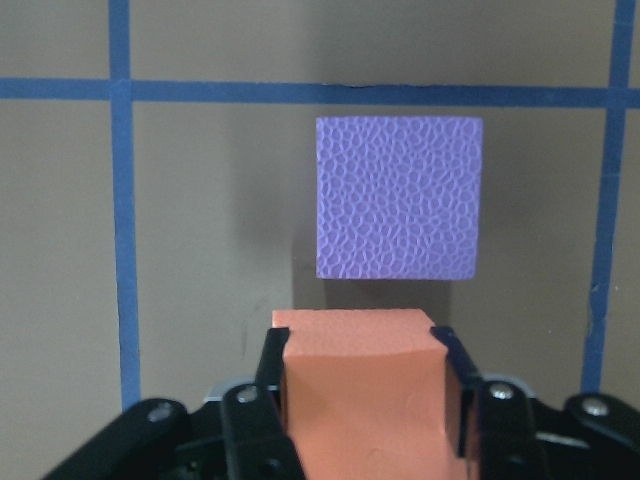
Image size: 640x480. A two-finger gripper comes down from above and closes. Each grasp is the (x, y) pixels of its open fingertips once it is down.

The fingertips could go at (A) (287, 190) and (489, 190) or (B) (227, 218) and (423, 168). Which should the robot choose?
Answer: A

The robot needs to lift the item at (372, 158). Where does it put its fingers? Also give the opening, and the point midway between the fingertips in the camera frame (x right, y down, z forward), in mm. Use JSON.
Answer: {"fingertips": [[293, 195], [483, 195]], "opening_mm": 82, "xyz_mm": [26, -18, 201]}

